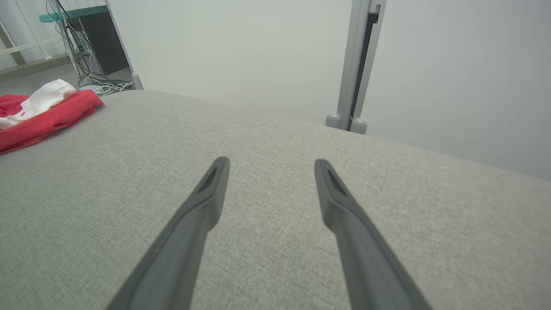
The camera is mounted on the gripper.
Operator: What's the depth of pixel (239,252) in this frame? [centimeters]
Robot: Maybe 16.2 centimeters.
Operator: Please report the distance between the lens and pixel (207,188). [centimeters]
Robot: The depth is 8.6 centimeters.
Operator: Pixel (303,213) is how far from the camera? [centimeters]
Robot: Its depth is about 18.8 centimeters.
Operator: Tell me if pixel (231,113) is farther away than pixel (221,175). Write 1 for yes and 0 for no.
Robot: 1
